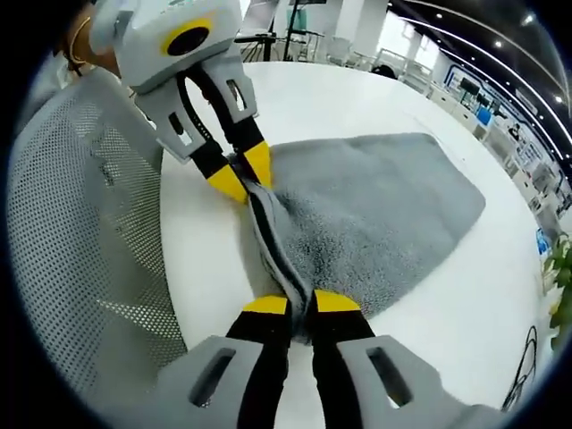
What's the depth to the white table at column 357, row 98? (Unit: cm) Leave out the unit.

39.6

How far does the camera sit from the towel at column 384, row 206? (Unit: cm) Leave out the unit.

17.8

Who's farther from the camera here, the point at column 326, row 233 or the point at column 327, row 157?

point at column 327, row 157

Say the depth of the point at column 231, row 242. (Unit: cm) Leave out the unit.

14.6

The point at column 327, row 157 and the towel at column 384, row 206: distance? (Unit: cm) Leave out the unit.

8.3

Is the point at column 443, row 304 more remote from the camera than the point at column 301, row 360? (yes/no)

Yes

How far does the point at column 326, row 233 sit from the white table at column 357, row 98? (Unit: cm) Leave out the unit.

40.5

